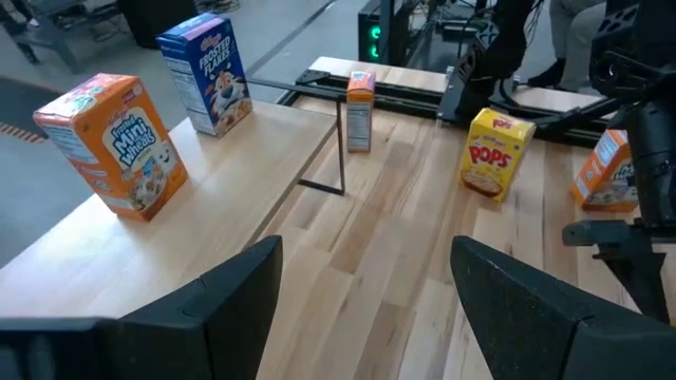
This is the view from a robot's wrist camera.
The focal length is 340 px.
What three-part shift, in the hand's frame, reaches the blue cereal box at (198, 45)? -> 16 cm to the left, 8 cm up and 29 cm forward in the gripper frame.
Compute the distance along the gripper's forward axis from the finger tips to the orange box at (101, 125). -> It's 18 cm.
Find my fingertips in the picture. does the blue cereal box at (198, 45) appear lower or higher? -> In the picture, the blue cereal box at (198, 45) appears higher than the fingertips.
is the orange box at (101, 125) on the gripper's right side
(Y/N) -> N
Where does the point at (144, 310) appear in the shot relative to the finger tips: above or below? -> In the shot, the point at (144, 310) is below the finger tips.
